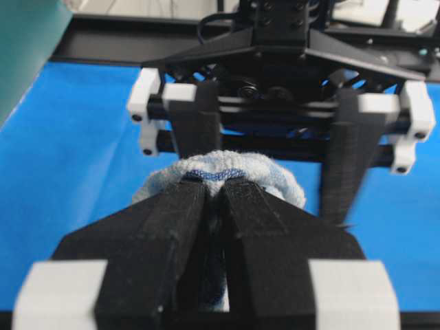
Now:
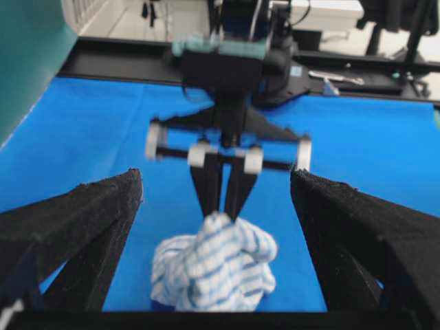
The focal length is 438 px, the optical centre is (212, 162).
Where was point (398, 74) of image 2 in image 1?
[425, 51]
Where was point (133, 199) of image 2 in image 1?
on the gripper
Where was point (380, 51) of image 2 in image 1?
[398, 19]
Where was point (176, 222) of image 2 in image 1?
hidden
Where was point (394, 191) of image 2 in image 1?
[426, 192]
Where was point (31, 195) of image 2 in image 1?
[19, 203]
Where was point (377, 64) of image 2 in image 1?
[403, 40]
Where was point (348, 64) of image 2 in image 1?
[370, 40]
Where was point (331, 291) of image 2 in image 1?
on the gripper
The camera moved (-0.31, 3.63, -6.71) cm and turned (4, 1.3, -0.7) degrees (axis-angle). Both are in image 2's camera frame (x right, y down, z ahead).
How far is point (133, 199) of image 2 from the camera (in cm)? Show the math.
In image 1: it moves with the camera, so can't triangulate
Depth by eye: about 15.6 cm
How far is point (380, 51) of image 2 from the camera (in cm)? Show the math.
In image 1: (398, 19)
Lens distortion: small
With the camera's turn undone = (398, 19) rotated by (-4, -1.3, 0.7) degrees = (384, 55)
Shift in x = 384 - 380 = 4 px, too small to triangulate
Depth by eye: about 243.5 cm
